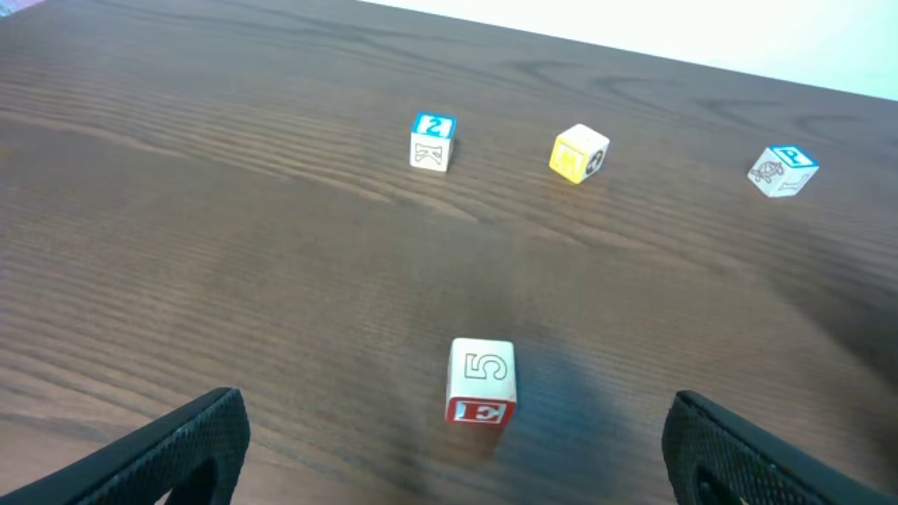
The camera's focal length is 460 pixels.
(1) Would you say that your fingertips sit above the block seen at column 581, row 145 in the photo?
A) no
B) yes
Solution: A
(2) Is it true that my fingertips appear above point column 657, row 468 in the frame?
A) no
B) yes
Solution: B
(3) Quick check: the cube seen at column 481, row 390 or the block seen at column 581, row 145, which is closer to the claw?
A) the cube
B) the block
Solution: A
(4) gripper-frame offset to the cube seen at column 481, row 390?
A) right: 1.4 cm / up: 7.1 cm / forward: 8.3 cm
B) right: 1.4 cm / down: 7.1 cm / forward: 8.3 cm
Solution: B
